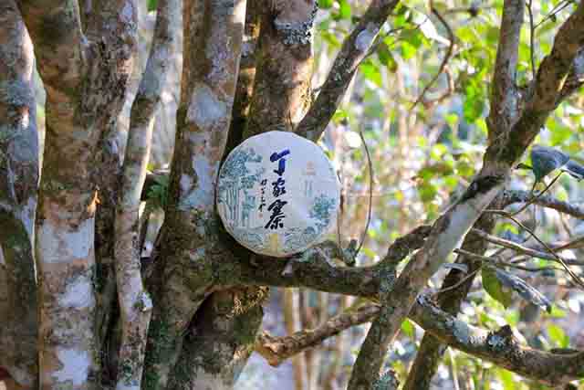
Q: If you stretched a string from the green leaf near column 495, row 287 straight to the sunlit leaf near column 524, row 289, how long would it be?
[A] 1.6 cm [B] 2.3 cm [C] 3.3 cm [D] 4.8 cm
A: D
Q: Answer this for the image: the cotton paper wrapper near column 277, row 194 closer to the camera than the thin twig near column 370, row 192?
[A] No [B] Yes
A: B
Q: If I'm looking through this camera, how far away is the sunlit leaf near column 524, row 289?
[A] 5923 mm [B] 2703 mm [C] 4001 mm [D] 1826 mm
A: D
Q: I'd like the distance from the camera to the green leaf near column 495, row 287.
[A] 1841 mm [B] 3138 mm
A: A
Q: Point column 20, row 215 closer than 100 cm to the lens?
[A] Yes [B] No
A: B
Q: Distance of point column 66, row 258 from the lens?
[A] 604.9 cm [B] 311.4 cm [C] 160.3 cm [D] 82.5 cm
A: C
